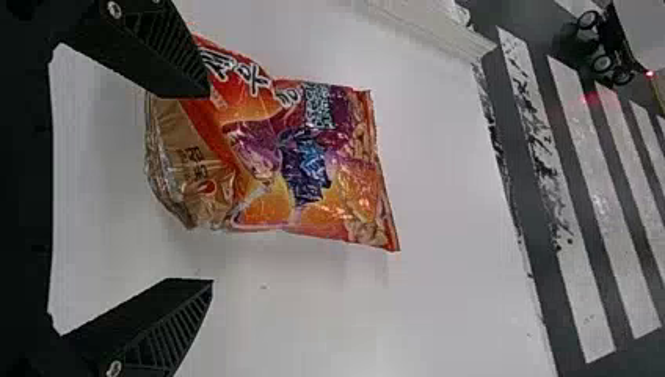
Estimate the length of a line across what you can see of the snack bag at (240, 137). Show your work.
True size: about 19.2 cm
Opposite edges: (147, 126), (376, 153)
Size in pixels = sqrt((376 - 147)^2 + (153 - 126)^2) = 231 px
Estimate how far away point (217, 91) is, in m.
0.237
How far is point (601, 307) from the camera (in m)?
2.142
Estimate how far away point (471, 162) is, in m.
0.485
